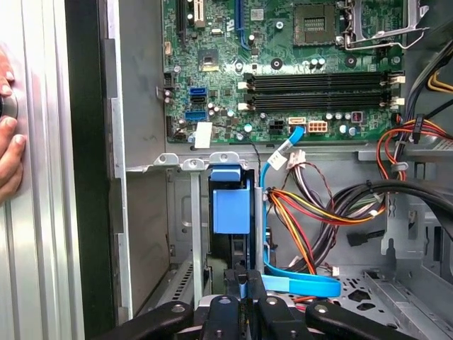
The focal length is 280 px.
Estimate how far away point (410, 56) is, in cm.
28.7
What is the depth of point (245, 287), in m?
0.14
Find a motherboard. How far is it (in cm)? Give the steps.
Location: (260, 69)
Edge pixels: (164, 71), (400, 71)
Size in pixels = 400 - 164 = 236 px
Real size ≈ 23.8 cm
Depth = focal length · real size / size in pixels = 280 · 23.8 / 236 = 28.2 cm
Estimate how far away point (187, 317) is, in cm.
10.1
